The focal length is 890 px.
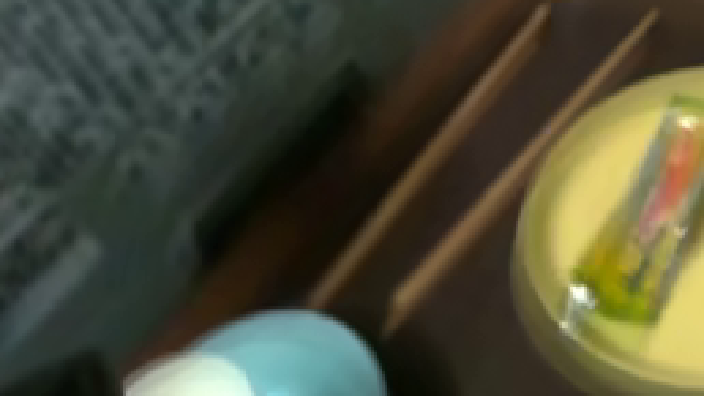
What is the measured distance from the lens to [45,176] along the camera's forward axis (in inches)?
24.46

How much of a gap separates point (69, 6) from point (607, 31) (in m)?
0.435

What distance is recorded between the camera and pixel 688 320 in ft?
1.277

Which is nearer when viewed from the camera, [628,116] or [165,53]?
[628,116]

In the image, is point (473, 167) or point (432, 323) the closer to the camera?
point (432, 323)

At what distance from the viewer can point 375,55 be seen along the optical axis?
577mm

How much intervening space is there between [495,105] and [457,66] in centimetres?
4.7

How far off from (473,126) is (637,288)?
156 mm

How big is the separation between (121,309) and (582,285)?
246mm

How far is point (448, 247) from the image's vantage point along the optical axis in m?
0.473

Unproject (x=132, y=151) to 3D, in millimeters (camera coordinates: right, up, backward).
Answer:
(-108, 25, -487)

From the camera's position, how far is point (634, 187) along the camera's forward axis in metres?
0.441

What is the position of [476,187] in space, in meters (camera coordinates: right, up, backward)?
(0.070, 0.006, -0.494)

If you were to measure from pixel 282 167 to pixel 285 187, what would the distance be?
0.038 feet

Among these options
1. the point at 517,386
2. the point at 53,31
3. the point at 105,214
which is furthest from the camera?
the point at 53,31

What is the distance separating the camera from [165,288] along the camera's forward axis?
1.725 ft

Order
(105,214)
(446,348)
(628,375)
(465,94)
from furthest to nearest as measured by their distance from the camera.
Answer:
(465,94), (105,214), (446,348), (628,375)

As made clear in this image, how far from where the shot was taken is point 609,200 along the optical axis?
0.446m

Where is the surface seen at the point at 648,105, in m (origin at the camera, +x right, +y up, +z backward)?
(0.160, 0.049, -0.460)

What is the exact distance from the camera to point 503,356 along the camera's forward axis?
422mm

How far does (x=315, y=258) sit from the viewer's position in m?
0.511

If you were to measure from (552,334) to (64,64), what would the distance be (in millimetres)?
438

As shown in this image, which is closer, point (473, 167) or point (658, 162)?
point (658, 162)
